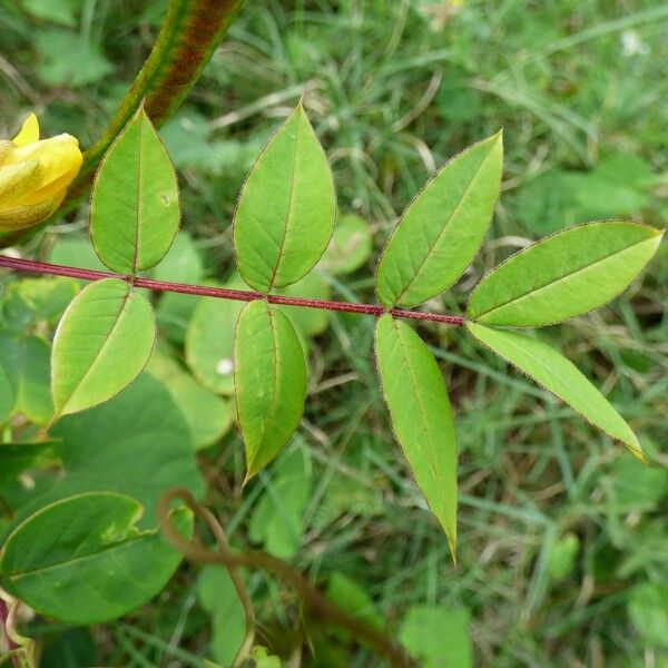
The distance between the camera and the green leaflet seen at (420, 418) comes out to 272 millimetres.
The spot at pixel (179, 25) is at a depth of 263 millimetres.
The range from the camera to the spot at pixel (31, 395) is 347 millimetres.
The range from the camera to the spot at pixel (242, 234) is 279 millimetres.
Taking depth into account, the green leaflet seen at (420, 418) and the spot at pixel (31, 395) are 127 millimetres apart.
